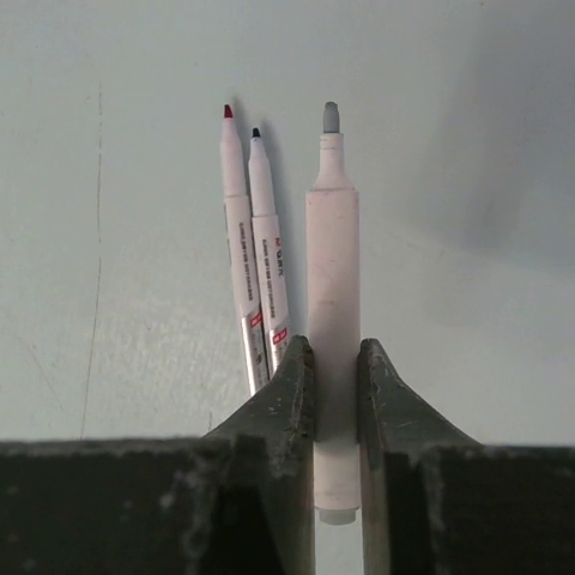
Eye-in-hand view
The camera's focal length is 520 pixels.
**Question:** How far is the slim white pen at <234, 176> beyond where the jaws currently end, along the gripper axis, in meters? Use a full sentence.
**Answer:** In the pointing direction, the distance still to close between the jaws and the slim white pen at <234, 176> is 0.077 meters.

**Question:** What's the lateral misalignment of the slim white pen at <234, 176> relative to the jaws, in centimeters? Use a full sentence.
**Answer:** Lining my fingers up with the slim white pen at <234, 176> takes a sideways move of 4.0 centimeters left.

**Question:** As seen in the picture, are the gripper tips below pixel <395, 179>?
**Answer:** Yes.

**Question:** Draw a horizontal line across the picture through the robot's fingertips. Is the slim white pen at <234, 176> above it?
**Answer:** Yes.

